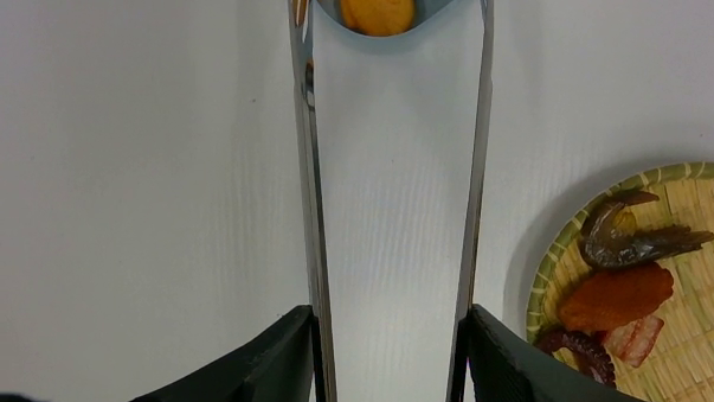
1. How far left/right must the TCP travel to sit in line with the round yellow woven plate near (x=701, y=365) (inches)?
Right 7.7in
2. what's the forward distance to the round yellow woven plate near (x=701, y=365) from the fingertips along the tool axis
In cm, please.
~5.2cm
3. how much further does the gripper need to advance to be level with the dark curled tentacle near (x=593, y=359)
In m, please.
~0.046m
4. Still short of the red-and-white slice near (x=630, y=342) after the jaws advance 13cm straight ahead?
No
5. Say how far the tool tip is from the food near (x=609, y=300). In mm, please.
~164mm
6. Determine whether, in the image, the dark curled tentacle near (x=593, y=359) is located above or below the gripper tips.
Below
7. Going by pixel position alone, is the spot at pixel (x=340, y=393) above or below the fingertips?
Below
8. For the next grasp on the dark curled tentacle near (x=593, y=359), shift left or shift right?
Right
